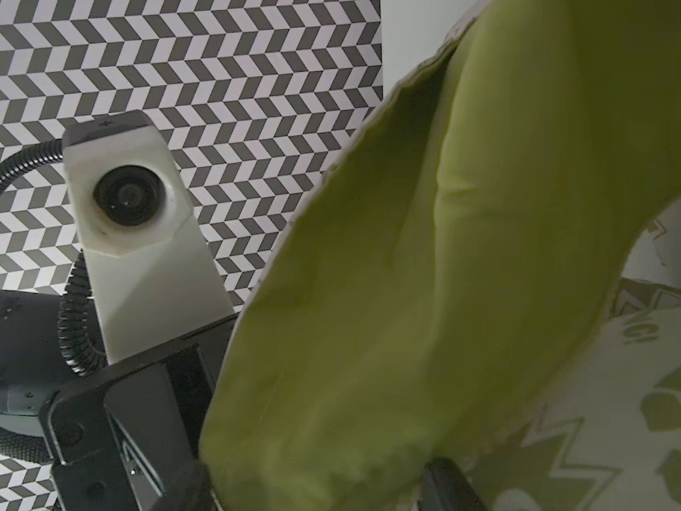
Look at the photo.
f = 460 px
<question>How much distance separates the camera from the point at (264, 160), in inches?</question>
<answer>24.8 inches</answer>
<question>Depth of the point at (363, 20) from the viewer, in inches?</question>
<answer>23.0 inches</answer>
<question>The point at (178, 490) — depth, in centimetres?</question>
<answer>8.6 centimetres</answer>
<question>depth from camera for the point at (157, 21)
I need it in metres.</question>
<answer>0.516 metres</answer>
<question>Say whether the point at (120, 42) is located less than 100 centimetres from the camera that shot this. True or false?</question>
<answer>true</answer>
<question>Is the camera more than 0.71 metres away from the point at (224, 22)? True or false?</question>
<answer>false</answer>
